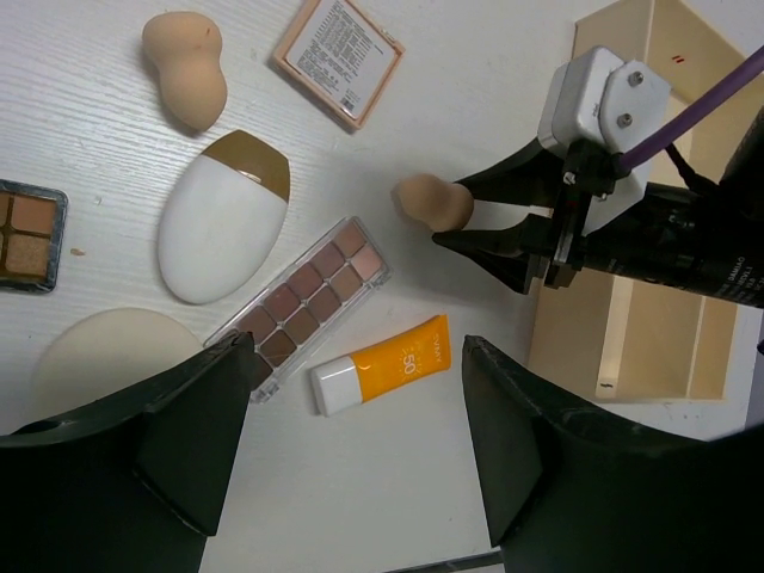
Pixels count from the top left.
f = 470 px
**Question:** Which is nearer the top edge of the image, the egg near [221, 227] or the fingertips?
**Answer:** the egg near [221, 227]

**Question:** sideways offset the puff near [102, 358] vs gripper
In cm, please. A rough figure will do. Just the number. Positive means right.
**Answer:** -14

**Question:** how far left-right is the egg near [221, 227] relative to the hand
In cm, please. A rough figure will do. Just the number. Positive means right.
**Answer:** -8

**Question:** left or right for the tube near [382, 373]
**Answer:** right

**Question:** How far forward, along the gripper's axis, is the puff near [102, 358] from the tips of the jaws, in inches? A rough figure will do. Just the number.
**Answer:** 2

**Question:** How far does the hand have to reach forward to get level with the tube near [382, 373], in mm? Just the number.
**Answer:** 80

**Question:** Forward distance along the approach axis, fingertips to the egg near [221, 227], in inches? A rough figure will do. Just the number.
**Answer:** 4

